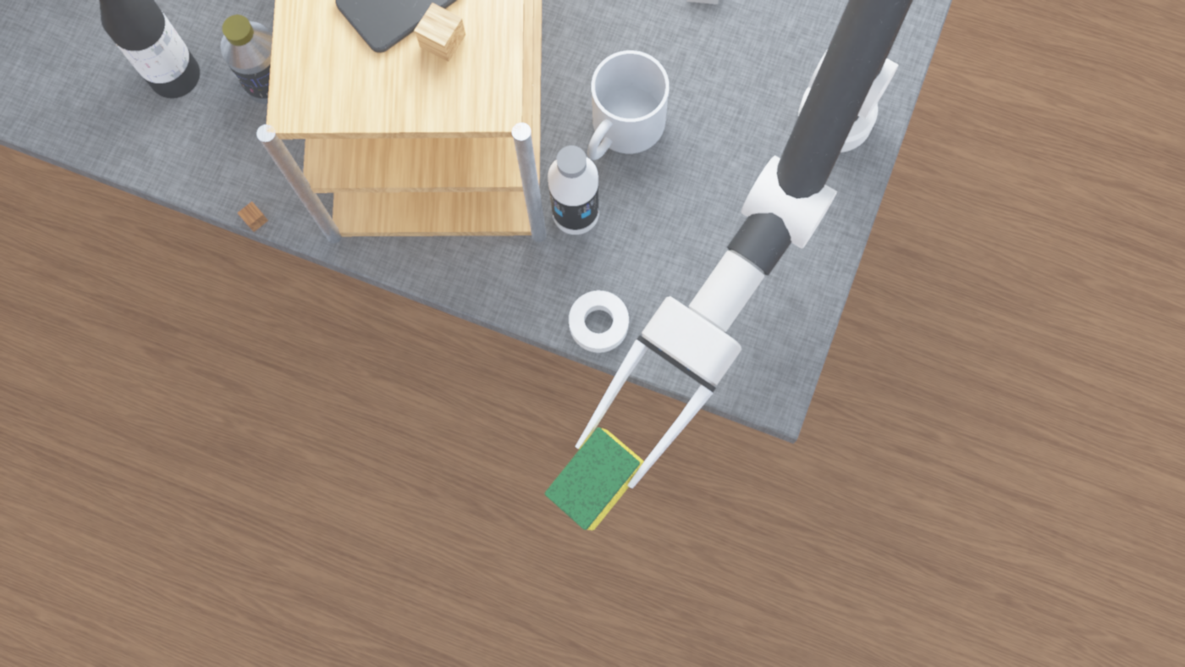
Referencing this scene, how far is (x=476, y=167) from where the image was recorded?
1.235 meters

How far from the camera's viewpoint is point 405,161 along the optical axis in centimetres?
123.8

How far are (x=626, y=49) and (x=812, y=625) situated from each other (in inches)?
40.81

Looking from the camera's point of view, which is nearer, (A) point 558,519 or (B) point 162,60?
(B) point 162,60

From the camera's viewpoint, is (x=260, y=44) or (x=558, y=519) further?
(x=558, y=519)

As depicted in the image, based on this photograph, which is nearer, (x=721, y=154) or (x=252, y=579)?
(x=721, y=154)

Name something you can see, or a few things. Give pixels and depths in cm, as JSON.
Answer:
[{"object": "block", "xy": [252, 217], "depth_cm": 136.1}, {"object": "cube", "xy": [440, 32], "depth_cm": 109.0}]

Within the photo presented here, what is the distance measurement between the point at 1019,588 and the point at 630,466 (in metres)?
1.095

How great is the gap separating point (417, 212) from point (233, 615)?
967mm

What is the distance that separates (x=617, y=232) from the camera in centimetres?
137.2

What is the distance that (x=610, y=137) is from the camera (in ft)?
4.482

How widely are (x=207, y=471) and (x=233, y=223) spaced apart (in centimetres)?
82.2

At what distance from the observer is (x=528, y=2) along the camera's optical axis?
4.200 ft

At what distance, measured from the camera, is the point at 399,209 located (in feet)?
4.488

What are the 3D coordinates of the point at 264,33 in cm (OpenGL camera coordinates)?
(-35.4, 32.4, -133.2)

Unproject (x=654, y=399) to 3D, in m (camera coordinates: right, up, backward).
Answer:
(0.106, -0.112, -2.100)

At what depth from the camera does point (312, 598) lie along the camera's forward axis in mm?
2024

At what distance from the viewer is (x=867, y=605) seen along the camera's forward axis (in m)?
2.009
